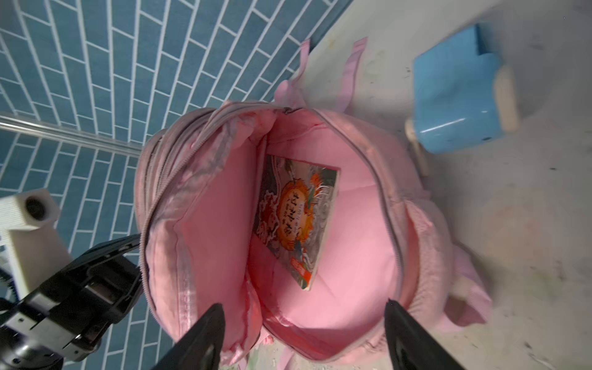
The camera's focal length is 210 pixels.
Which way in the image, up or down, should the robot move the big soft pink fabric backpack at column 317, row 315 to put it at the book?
up

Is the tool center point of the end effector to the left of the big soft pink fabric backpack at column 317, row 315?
yes

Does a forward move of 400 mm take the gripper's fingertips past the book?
yes

